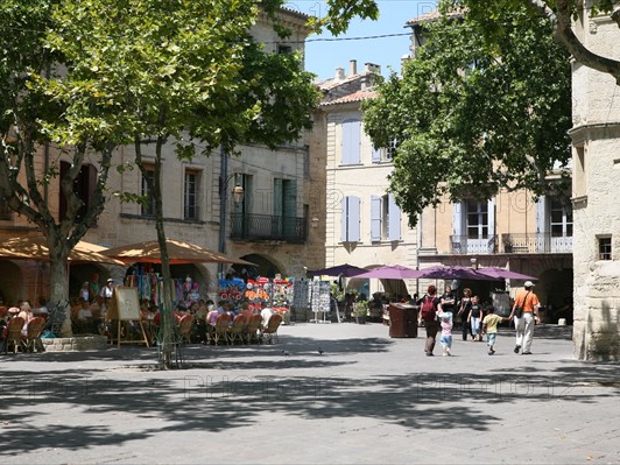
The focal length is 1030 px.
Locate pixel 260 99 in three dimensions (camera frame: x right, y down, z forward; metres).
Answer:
(-1.13, -3.04, 23.50)

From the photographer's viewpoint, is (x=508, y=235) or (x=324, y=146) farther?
(x=324, y=146)

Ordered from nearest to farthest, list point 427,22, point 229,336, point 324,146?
point 229,336, point 427,22, point 324,146

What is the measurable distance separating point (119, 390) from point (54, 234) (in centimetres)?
914

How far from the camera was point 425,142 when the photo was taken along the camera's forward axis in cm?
3143

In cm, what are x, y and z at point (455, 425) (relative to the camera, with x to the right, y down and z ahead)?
(149, 198, 1054)

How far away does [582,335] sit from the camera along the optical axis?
68.6ft

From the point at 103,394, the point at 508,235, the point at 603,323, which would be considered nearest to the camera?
the point at 103,394

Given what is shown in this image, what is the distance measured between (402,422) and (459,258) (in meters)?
35.9

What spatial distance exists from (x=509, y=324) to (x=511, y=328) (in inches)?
11.8

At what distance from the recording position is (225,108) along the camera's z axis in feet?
59.3

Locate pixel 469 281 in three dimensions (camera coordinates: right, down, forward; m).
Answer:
(7.17, 2.21, 46.40)

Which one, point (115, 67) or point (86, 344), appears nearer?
point (115, 67)

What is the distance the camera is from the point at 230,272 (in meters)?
38.5

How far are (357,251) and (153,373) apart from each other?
34.4 metres

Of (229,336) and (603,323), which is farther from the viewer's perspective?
(229,336)

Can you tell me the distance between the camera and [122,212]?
33.9 metres

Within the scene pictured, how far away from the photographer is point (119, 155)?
109 feet

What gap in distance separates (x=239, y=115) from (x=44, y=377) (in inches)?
221

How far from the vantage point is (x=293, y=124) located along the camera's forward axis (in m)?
23.6

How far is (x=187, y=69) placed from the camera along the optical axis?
1696 cm

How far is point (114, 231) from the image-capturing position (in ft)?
110

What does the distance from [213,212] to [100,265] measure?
7141 millimetres
